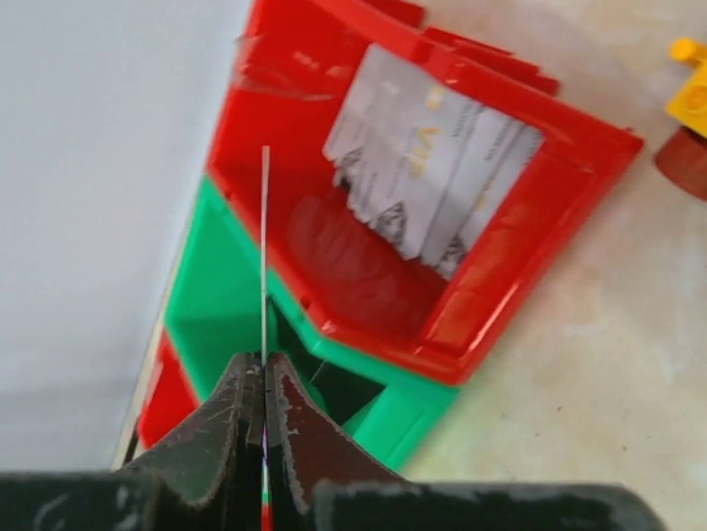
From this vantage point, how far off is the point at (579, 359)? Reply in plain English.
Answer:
From the viewpoint of this photo, the point at (579, 359) is 24.3 centimeters away.
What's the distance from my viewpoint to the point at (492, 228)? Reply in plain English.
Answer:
Seen from the camera, the point at (492, 228) lies at a depth of 21.9 centimeters.
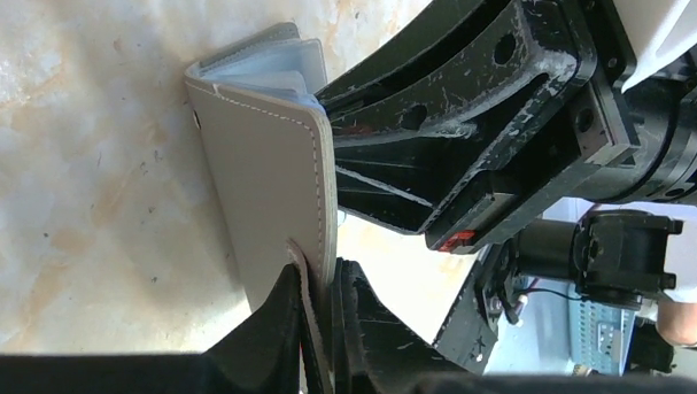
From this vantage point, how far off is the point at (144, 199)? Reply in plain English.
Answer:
From the viewpoint of this photo, the point at (144, 199) is 17.2 centimeters away.
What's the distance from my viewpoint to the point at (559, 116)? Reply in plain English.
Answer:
Seen from the camera, the point at (559, 116) lies at a depth of 14.3 centimeters.
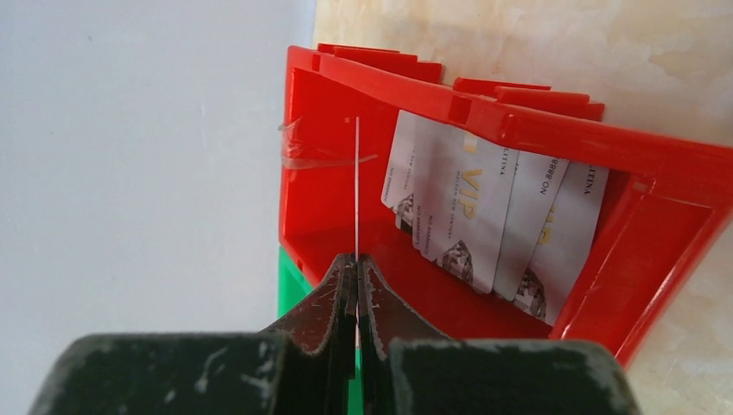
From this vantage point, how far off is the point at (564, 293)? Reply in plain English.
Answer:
From the viewpoint of this photo, the point at (564, 293) is 16.2 centimeters away.
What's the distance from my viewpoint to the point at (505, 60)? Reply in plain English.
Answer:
Seen from the camera, the point at (505, 60) lies at a depth of 17.6 centimeters.
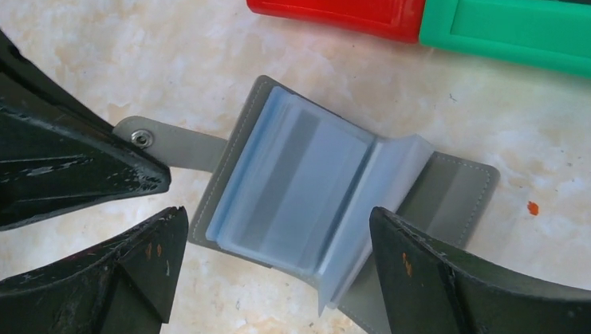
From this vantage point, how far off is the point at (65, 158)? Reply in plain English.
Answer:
From the viewpoint of this photo, the point at (65, 158) is 14.5 centimeters away.
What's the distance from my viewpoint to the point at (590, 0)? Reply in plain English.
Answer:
Seen from the camera, the point at (590, 0) lies at a depth of 18.3 centimeters.
